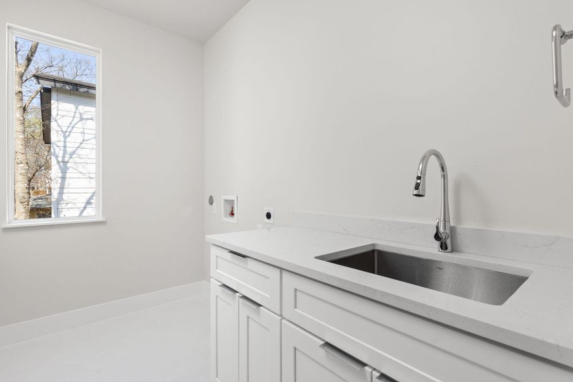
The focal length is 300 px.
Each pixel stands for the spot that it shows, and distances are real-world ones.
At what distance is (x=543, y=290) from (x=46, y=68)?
3.31 metres

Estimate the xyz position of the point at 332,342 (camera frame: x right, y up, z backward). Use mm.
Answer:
(142, -462, -920)

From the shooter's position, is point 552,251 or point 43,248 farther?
point 43,248

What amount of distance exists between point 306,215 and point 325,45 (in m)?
1.02

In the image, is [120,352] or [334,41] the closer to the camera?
[334,41]

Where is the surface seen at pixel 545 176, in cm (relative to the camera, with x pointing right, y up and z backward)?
(87, 5, -101)

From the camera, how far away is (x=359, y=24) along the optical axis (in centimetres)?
159

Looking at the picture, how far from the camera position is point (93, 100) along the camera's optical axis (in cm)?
263

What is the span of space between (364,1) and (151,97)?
7.01 ft

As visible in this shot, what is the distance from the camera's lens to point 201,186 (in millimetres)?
3194

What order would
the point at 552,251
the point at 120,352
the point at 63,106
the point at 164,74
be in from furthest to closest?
the point at 164,74 > the point at 63,106 > the point at 120,352 > the point at 552,251

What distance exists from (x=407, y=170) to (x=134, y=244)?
2481 mm

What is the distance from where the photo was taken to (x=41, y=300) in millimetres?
2345

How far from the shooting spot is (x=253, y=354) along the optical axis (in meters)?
1.28

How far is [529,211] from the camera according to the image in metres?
1.05

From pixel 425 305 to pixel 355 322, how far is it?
243 millimetres

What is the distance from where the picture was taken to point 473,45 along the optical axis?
3.84 feet

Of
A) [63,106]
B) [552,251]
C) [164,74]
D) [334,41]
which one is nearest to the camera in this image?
[552,251]

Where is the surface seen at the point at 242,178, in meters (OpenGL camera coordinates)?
(-0.37, 0.11, -2.55)

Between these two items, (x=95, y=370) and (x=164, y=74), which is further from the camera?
(x=164, y=74)

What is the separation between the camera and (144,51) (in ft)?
9.28

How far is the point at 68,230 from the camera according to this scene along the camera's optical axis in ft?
8.12

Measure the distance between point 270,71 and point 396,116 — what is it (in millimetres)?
1136
